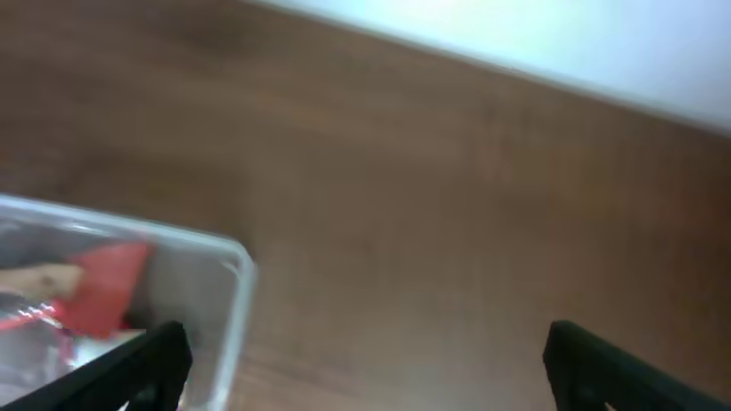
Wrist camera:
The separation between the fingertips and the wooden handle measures 394 millimetres.
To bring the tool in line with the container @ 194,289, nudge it left.
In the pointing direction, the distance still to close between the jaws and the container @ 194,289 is 239 millimetres.
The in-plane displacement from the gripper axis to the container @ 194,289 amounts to 175 millimetres left and 168 millimetres down.
